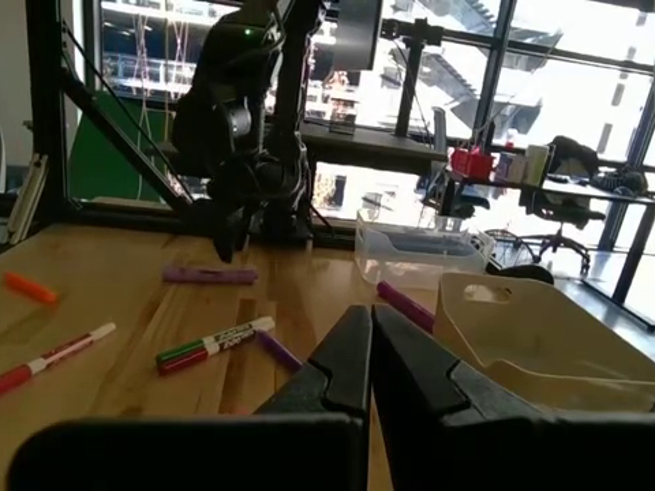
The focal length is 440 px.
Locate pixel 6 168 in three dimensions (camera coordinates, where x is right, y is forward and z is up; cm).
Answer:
(-148.3, 204.2, 35.6)

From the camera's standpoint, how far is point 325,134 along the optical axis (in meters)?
1.188

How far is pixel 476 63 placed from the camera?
3.286 m

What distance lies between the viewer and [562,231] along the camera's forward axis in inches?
140.93

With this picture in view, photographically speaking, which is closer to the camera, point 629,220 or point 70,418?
point 70,418

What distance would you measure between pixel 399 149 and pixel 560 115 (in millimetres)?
2897

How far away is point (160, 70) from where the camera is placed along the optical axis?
3346 mm

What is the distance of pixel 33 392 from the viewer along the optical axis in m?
0.346

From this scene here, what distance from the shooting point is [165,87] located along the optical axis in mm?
3381

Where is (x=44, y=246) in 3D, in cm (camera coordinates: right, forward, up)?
(-39.5, 61.8, -0.1)

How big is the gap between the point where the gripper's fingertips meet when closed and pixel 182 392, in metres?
0.310

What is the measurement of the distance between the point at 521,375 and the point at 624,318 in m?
3.176

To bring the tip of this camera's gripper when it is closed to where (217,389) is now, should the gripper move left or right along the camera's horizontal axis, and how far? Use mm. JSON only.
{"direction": "left", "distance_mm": 106}

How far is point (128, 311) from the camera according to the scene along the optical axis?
481mm

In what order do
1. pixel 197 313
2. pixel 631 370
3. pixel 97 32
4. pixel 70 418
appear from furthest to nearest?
pixel 97 32 > pixel 197 313 > pixel 631 370 > pixel 70 418

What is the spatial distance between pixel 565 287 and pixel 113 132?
3.481 metres

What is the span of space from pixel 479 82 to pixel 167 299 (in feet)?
11.053

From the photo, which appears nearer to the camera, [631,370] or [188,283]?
[631,370]

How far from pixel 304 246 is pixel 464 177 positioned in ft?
6.340

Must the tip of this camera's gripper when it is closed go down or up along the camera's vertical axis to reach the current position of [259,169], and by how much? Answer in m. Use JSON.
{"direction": "up", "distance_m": 0.108}

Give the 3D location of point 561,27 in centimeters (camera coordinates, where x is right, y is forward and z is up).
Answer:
(172.7, 322.9, 160.8)

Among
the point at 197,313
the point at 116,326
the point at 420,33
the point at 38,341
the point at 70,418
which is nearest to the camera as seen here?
the point at 70,418

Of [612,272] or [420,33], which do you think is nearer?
[420,33]

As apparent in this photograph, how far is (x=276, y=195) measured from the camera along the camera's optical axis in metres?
0.532

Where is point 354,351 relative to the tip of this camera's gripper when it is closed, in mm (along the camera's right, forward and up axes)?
(-7, -30, 0)

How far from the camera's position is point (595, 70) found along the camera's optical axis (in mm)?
3324

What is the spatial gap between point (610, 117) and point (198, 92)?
390.8 centimetres
